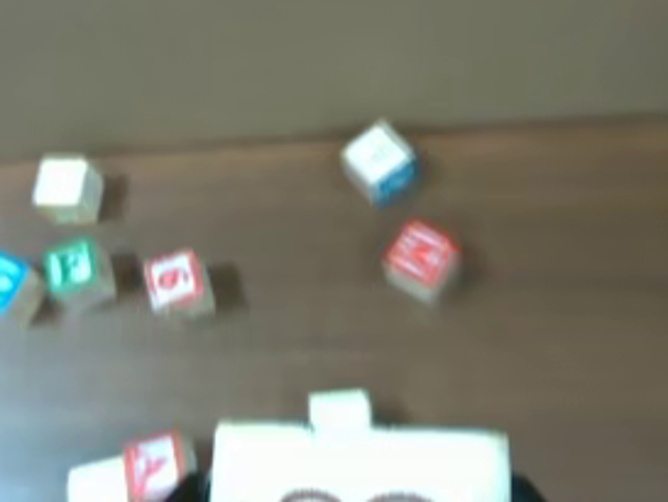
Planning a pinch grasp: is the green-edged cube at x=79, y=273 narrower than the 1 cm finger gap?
no
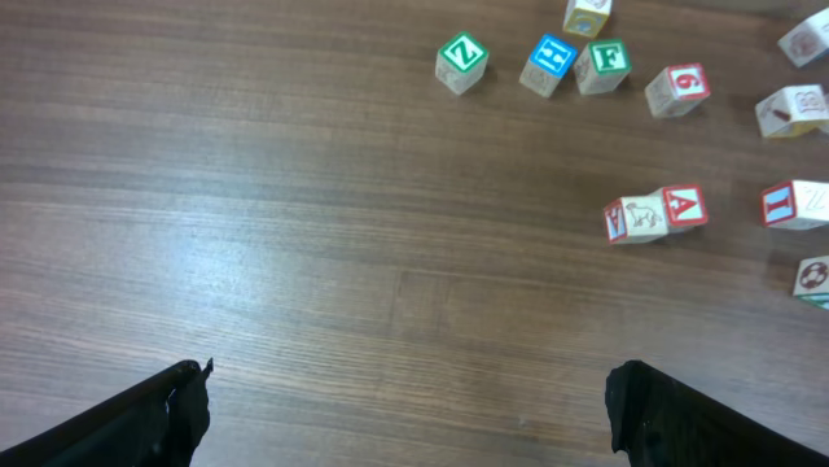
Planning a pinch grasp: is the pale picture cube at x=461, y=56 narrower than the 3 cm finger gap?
no
